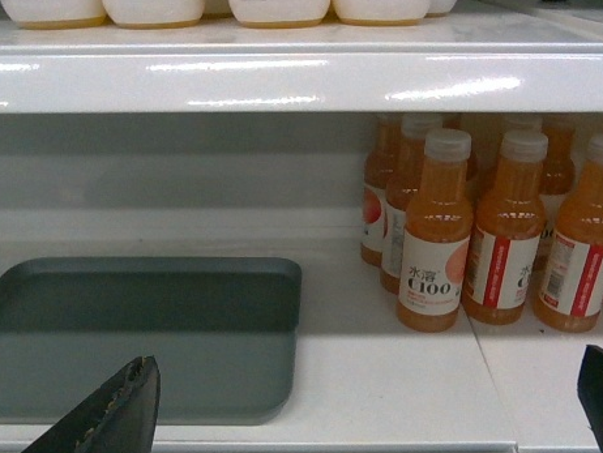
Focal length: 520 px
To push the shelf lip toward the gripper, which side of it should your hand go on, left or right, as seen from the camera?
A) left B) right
B
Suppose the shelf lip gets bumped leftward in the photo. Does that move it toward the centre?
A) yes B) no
A
